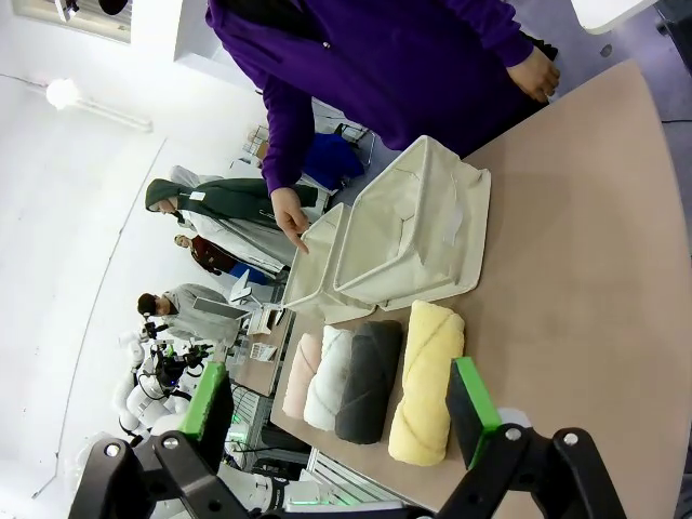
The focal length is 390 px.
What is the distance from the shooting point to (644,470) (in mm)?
239

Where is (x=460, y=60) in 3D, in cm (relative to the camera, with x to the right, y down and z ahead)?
(19.1, -35.3, 58.2)

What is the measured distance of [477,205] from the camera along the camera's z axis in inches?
23.69

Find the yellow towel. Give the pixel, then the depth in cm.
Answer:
(427, 378), 49.3 cm

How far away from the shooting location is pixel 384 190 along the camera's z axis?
78.5 cm

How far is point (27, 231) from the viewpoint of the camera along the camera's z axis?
165.29 inches

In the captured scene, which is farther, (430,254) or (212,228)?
(212,228)

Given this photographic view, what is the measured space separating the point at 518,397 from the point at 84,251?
5772mm

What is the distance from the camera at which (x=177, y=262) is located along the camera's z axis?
5453 millimetres

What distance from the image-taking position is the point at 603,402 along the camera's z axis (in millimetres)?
311

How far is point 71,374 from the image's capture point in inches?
163.67

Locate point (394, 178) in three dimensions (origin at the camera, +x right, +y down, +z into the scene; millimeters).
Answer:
(91, -173, 744)

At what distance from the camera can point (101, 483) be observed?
0.228ft

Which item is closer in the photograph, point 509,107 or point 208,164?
point 509,107

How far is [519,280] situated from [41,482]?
226.83 inches

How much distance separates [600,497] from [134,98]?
551.5cm

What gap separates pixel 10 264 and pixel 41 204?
97.4 cm

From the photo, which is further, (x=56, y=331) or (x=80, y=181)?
(x=80, y=181)
